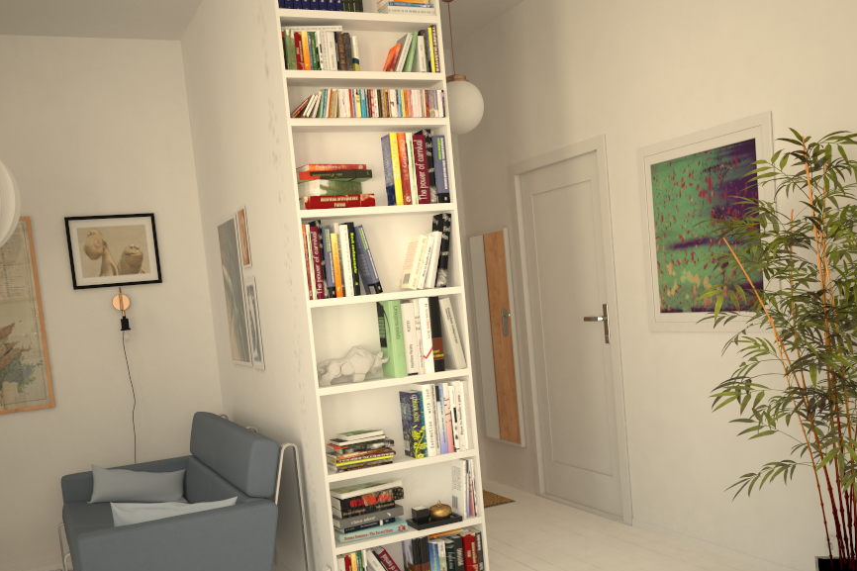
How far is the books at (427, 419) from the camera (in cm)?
386.2
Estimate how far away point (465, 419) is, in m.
3.919
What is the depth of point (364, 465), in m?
3.708
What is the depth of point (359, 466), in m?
3.716
